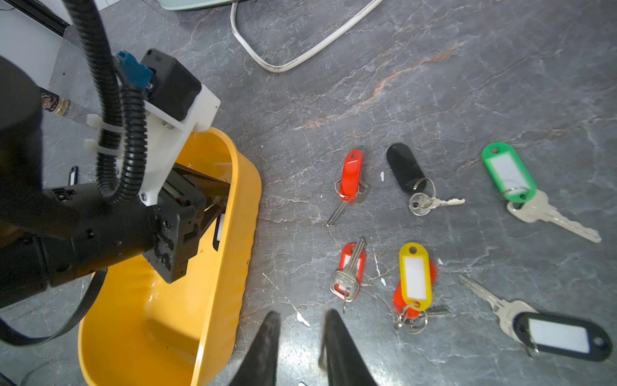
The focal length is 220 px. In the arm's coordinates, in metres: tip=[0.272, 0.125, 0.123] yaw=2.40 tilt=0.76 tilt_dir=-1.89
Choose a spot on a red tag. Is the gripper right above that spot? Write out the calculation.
Red tag: at (397, 299)
Going straight down, the gripper lands at: (349, 277)
Error right in the image ≈ 0.040 m
Error up in the image ≈ -0.015 m
Image right, in the arm's axes = (cos(yaw), sin(yaw)) = (cos(2.40), sin(2.40)) = (-0.737, 0.675)
Image up, in the arm's axes = (-sin(yaw), cos(yaw)) = (-0.675, -0.737)
Move = error right × image right + error up × image up = 0.040 × (-0.737, 0.675) + (-0.015) × (-0.675, -0.737) = (-0.019, 0.038) m
Target = tip + move = (0.272, 0.125) + (-0.019, 0.038) = (0.253, 0.163) m
Distance to move = √((-0.019)² + 0.038²) = 0.042 m
Lined up (within 0.02 m)? 0.042 ≥ 0.02, so no
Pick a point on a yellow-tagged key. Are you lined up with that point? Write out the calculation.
Yellow-tagged key: at (416, 290)
Going straight down, the gripper lands at: (349, 277)
Error right in the image ≈ 0.055 m
Error up in the image ≈ -0.005 m
Image right, in the arm's axes = (cos(yaw), sin(yaw)) = (cos(2.40), sin(2.40)) = (-0.737, 0.675)
Image up, in the arm's axes = (-sin(yaw), cos(yaw)) = (-0.675, -0.737)
Move = error right × image right + error up × image up = 0.055 × (-0.737, 0.675) + (-0.005) × (-0.675, -0.737) = (-0.037, 0.041) m
Target = tip + move = (0.272, 0.125) + (-0.037, 0.041) = (0.235, 0.166) m
Distance to move = √((-0.037)² + 0.041²) = 0.055 m
Lined up (within 0.02 m)? 0.055 ≥ 0.02, so no
